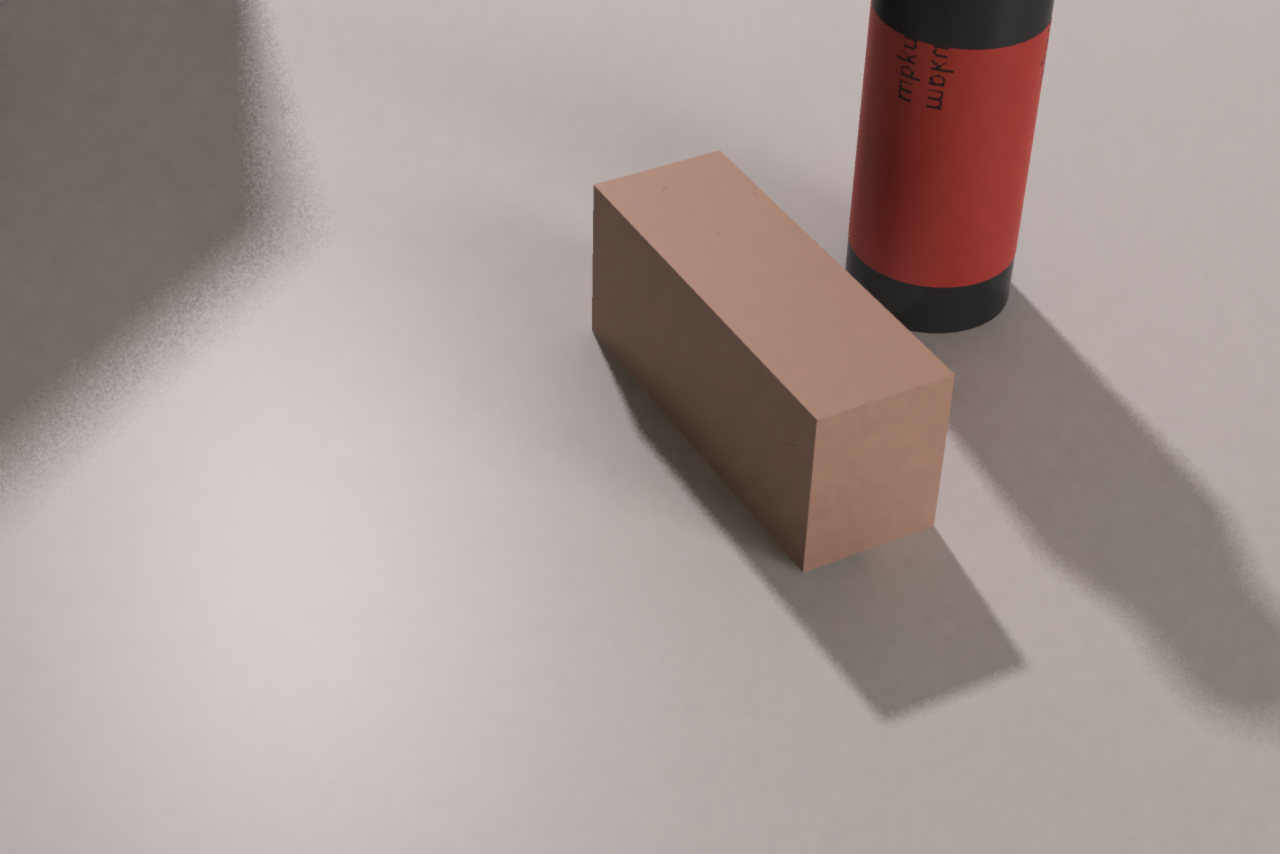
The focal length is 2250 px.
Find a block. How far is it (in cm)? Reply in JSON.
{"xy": [769, 358], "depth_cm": 51.2}
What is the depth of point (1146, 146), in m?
0.68
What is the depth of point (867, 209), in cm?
58.7
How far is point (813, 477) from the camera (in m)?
0.51
